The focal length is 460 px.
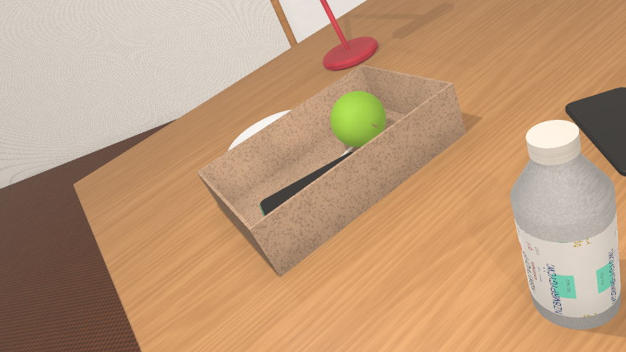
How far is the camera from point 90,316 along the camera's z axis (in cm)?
188.7

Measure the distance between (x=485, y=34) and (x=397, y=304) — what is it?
582 millimetres

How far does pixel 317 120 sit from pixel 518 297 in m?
0.413

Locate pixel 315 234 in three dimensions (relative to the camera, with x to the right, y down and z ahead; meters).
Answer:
(0.002, 0.066, 0.521)

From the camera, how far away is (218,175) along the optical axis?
65.5 centimetres

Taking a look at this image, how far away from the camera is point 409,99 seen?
651 millimetres

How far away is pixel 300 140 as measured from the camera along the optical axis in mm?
702

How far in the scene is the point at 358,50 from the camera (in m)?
0.938

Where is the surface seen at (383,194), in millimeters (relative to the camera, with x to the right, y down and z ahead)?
(86, 22, 553)

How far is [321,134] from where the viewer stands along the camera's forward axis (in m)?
0.716

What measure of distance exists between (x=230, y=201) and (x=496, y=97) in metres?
0.406

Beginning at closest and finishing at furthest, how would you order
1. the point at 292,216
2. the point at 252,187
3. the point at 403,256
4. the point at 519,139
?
the point at 403,256, the point at 292,216, the point at 519,139, the point at 252,187

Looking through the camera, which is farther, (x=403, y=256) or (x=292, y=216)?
(x=292, y=216)

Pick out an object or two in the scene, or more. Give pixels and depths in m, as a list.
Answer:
- bottle (567, 230): 0.280 m

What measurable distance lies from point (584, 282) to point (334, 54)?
30.13 inches

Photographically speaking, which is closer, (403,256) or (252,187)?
(403,256)

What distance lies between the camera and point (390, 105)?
70.7cm

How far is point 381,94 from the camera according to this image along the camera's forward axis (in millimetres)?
711
